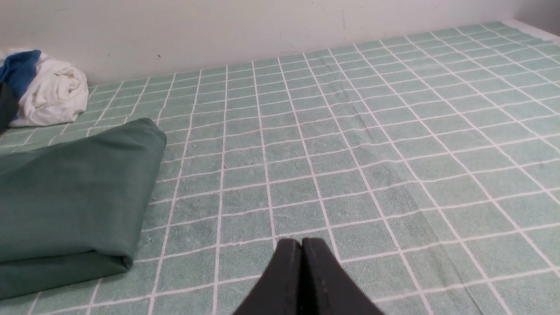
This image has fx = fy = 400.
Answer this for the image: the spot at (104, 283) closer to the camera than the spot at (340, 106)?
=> Yes.
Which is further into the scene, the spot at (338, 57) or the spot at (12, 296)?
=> The spot at (338, 57).
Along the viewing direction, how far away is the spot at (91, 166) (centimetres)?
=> 40.0 centimetres.
